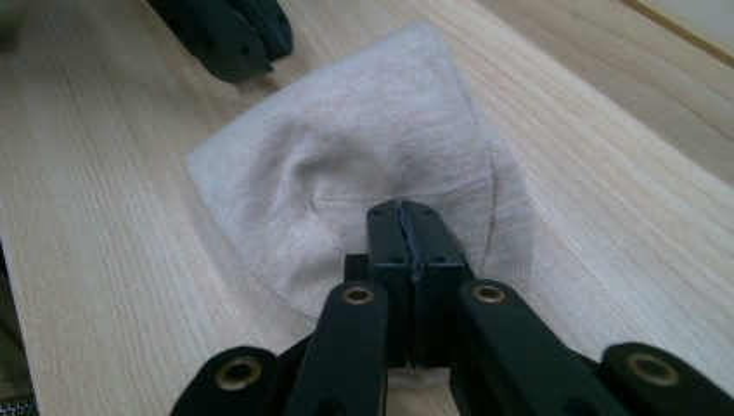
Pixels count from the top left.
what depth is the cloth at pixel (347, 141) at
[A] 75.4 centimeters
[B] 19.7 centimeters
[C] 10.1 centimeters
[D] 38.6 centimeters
C
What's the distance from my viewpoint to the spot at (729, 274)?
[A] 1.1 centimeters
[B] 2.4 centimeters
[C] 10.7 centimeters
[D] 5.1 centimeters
C
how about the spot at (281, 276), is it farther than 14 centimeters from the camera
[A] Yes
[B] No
B
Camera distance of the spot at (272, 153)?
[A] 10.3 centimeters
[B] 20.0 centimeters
A
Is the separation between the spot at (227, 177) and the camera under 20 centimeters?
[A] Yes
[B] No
A
